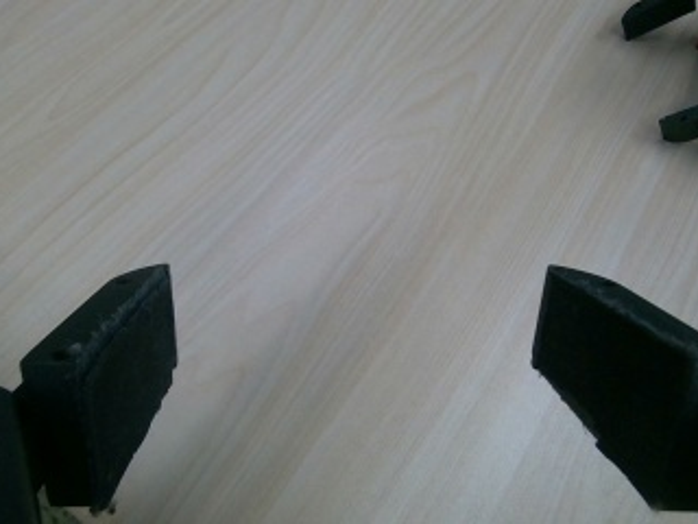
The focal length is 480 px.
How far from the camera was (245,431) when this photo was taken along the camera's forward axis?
8.42 inches

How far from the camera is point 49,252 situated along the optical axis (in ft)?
0.768

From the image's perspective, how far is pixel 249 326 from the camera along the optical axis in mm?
233

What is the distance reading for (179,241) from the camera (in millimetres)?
245

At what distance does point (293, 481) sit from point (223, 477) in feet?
0.102

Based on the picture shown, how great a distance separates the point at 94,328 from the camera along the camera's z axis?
67mm

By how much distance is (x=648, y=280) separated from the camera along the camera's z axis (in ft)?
0.894

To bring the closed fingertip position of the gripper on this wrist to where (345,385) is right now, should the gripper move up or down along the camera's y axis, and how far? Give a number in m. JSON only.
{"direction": "down", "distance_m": 0.052}

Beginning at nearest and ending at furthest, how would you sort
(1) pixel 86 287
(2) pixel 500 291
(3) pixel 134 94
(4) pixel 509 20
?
(1) pixel 86 287
(2) pixel 500 291
(3) pixel 134 94
(4) pixel 509 20

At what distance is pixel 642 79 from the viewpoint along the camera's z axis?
0.336m

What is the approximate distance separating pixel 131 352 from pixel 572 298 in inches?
3.02

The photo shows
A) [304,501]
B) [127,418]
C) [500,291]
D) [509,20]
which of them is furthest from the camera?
[509,20]

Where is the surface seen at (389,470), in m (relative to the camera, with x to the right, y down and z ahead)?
(0.018, 0.094, 0.216)

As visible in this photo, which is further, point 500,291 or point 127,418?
point 500,291

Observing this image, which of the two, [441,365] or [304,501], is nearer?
[304,501]

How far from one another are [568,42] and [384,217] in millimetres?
200

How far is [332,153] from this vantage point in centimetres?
27.9

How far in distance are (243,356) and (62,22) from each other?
25.4 centimetres

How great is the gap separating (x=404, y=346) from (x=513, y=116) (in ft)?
0.555

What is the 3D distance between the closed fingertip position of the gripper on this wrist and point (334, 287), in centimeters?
13.3

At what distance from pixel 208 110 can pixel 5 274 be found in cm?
14.3

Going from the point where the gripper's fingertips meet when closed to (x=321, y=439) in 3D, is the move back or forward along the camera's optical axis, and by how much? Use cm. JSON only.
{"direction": "forward", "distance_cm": 10.3}

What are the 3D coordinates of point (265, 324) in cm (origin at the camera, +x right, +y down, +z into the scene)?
(-4.2, 3.1, 23.4)

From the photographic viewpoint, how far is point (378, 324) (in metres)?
0.242

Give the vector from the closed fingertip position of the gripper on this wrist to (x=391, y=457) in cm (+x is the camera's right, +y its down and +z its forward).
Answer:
(1.8, 8.2, 10.4)

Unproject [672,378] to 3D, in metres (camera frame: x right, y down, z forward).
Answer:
(0.045, 0.016, 0.070)

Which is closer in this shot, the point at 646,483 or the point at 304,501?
the point at 646,483
